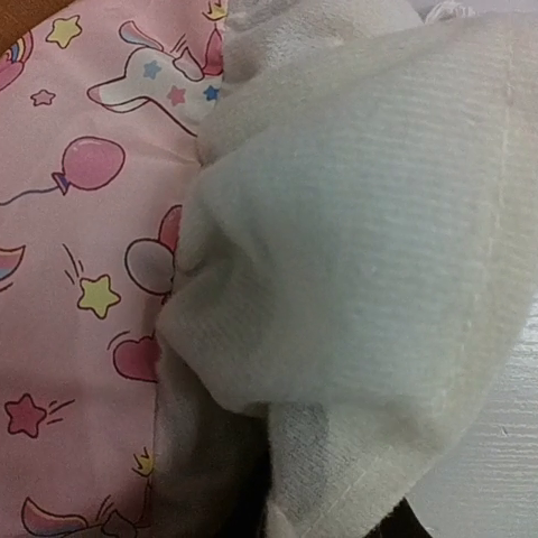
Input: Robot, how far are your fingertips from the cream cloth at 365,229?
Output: About 3 in straight-line.
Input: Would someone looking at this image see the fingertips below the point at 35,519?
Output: No.
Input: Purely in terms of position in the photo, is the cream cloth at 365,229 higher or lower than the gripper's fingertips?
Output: In the photo, the cream cloth at 365,229 appears higher than the gripper's fingertips.
